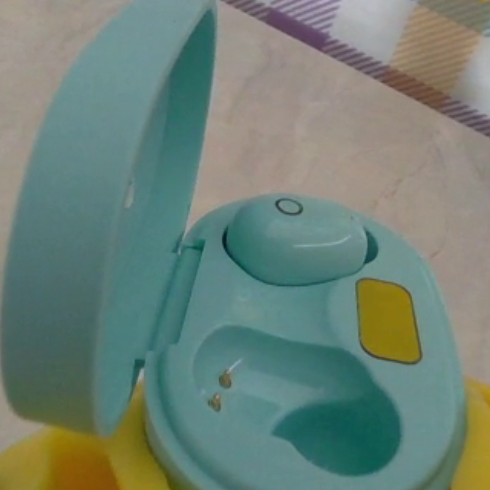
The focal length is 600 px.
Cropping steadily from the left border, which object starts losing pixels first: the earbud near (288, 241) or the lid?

the lid

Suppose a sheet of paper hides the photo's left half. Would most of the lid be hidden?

yes

